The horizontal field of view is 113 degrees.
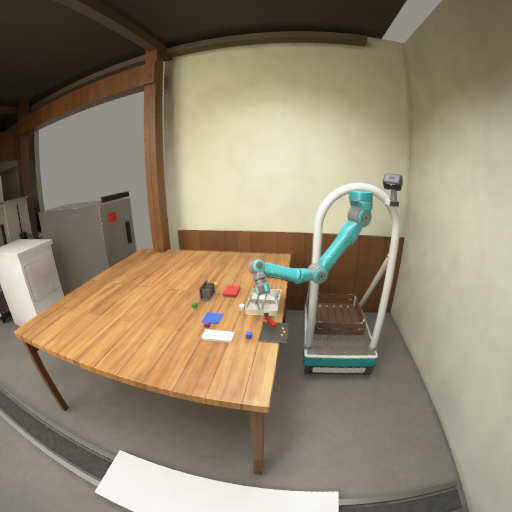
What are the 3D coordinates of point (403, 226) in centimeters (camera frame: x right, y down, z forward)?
(151.8, -30.4, 236.1)

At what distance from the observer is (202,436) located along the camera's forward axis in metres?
1.358

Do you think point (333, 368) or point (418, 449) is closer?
point (418, 449)

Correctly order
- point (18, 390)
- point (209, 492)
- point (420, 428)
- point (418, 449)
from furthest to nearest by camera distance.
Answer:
point (18, 390) → point (420, 428) → point (418, 449) → point (209, 492)

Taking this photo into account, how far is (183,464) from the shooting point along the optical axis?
45.01 inches

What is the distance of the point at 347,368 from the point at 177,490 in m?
1.462

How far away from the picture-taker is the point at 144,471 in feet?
3.362

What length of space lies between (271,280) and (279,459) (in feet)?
4.009

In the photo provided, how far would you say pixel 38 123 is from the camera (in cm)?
221.3

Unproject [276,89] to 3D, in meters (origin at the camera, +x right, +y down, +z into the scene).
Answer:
(0.197, -1.601, 2.134)

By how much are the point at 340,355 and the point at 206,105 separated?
2.582 metres

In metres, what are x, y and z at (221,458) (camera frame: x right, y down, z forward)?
(-0.206, 1.207, 1.207)

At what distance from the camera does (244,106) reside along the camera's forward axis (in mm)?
2239

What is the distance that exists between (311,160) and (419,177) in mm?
1047

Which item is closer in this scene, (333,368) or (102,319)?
(102,319)

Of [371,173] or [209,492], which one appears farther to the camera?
[371,173]

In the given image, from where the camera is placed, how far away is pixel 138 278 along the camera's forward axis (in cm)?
190.6

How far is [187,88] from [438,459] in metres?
3.758

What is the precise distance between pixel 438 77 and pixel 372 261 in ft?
6.226

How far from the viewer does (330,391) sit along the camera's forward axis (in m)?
1.710

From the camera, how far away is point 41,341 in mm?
1054

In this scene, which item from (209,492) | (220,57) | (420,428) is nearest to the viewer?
(209,492)

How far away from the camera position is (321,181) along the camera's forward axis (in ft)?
7.779
